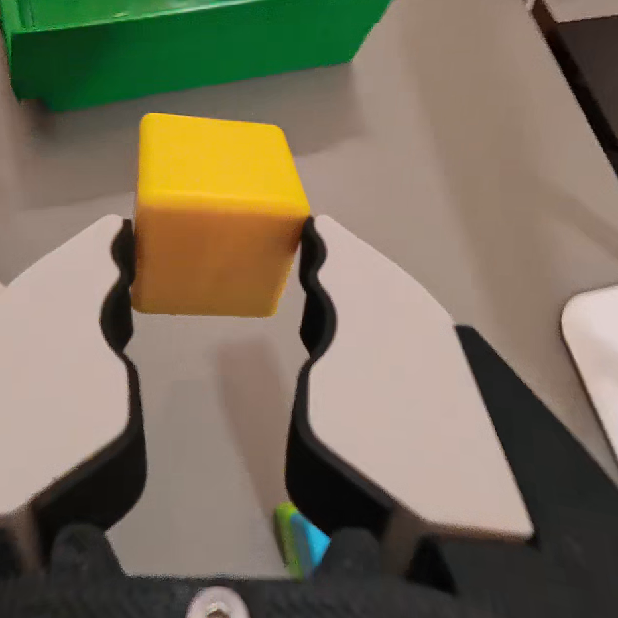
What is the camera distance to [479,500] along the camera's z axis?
0.07 metres

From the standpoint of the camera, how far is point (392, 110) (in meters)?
0.46

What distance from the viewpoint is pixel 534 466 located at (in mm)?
79

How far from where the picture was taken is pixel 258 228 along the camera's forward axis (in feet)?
0.42

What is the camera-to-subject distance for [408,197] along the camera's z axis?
443 millimetres

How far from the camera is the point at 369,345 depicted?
9.4 cm

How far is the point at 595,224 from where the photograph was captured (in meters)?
0.48

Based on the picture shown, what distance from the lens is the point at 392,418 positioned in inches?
3.22
